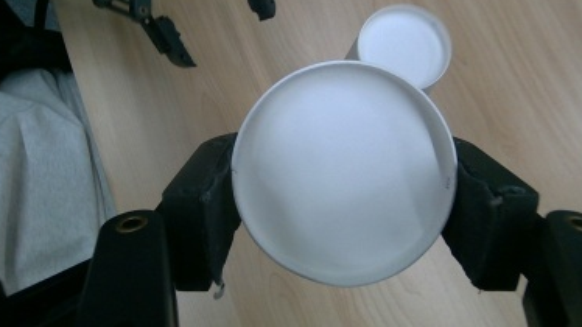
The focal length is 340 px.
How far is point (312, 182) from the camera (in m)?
0.088
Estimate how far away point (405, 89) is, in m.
0.087
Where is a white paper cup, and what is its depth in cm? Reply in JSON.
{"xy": [403, 41], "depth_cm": 20.9}
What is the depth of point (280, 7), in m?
0.393
